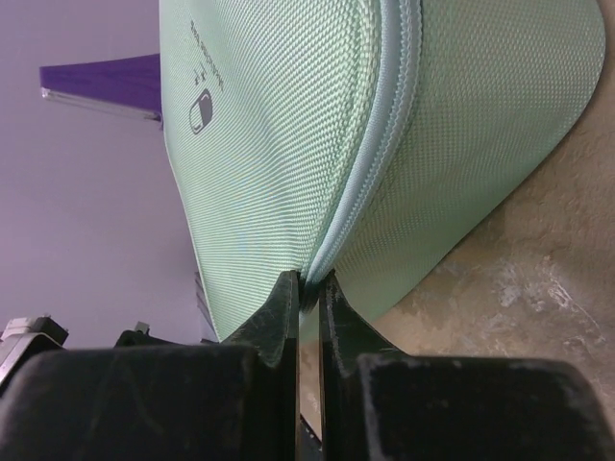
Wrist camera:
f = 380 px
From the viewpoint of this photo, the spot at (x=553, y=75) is 4.3 inches away.
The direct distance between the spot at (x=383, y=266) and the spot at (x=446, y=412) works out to 5.1 inches.
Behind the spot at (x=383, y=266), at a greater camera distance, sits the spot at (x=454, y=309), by 1.2 inches.
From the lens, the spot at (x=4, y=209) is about 23.0 inches away.
